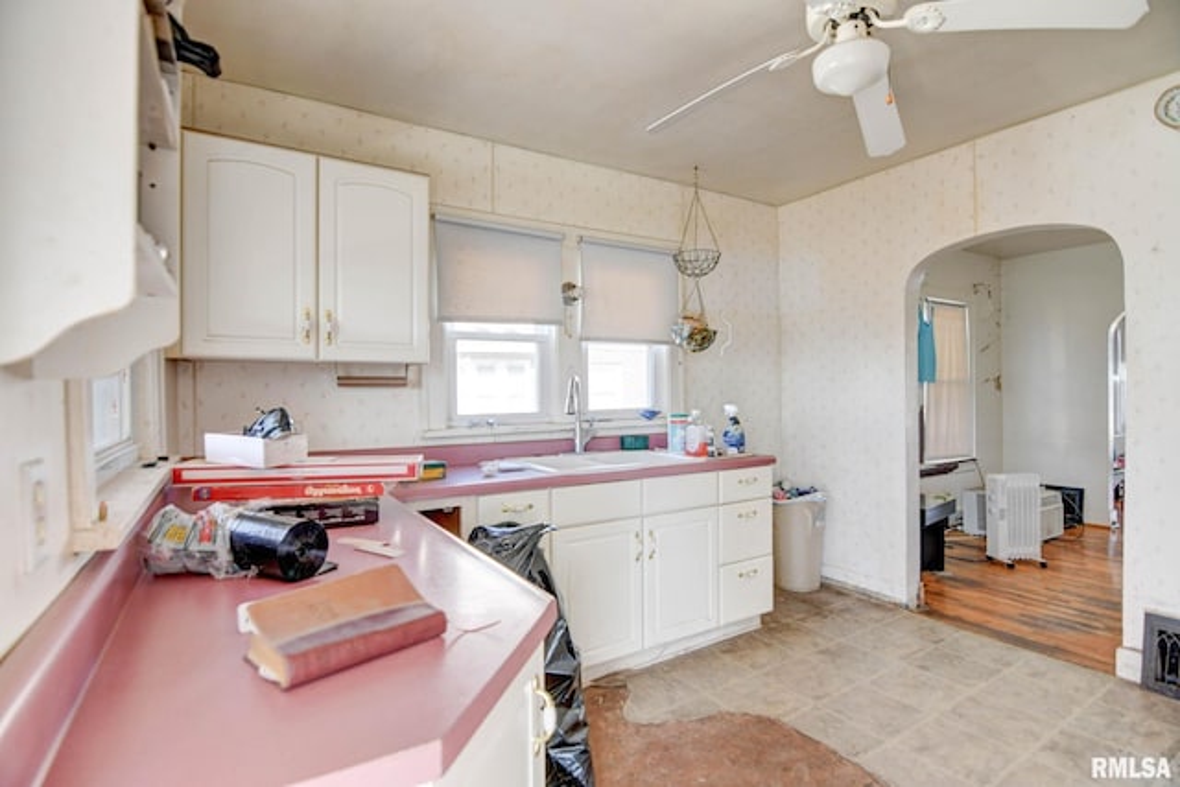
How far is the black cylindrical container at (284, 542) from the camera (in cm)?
108.9
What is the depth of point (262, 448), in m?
1.507
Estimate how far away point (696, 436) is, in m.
3.002
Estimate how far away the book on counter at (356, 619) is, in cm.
77.1
